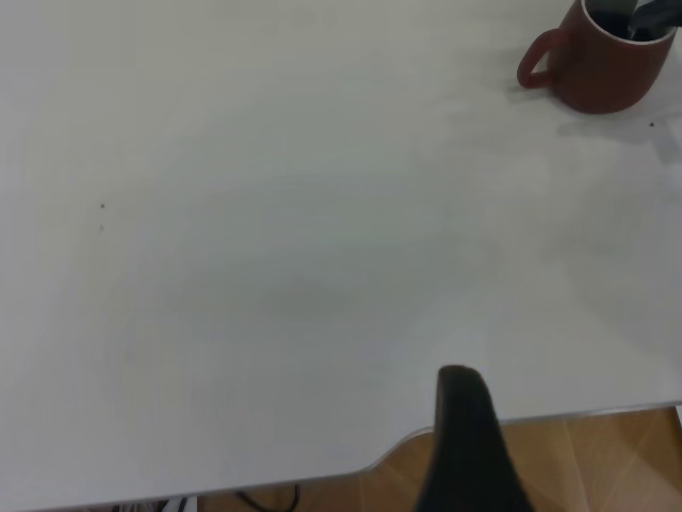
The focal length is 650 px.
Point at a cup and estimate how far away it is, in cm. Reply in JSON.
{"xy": [600, 72], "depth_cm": 53.7}
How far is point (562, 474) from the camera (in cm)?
166.5
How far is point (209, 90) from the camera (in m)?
0.603
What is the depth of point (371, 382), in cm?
48.4
